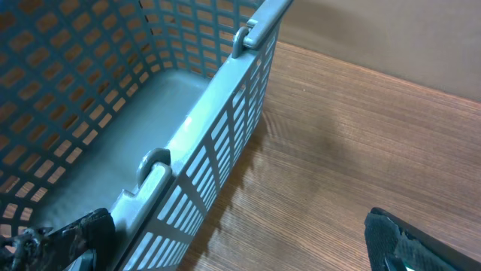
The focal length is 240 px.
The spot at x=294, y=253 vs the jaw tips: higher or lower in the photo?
lower
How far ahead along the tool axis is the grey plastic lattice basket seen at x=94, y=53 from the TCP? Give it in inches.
11.7 inches
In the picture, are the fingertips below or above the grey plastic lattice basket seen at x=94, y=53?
below
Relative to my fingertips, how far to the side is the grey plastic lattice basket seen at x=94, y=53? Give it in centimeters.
left 21.3 centimeters
